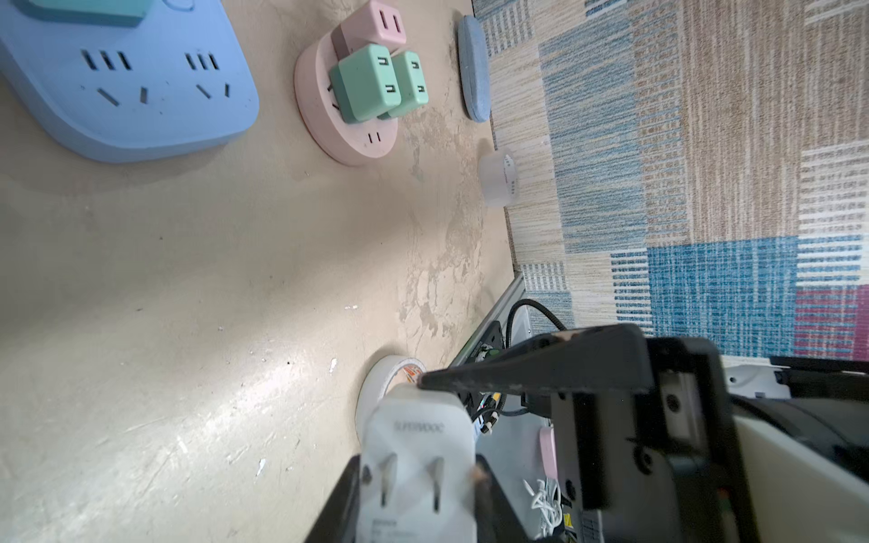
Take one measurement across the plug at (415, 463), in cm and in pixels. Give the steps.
Physical size ≈ 3.1 cm
Edges: (360, 463), (475, 463)
Size in the image = 475 − 360 = 115 px
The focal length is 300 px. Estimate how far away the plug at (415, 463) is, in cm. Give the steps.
Depth = focal length × physical size / size in the image = 300 × 3.1 / 115 = 8.1 cm
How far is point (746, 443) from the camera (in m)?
0.104
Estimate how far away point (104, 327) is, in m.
0.151
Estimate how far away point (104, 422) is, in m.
0.149
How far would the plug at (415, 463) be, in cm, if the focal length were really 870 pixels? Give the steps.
Depth = focal length × physical size / size in the image = 870 × 3.1 / 115 = 23.5 cm
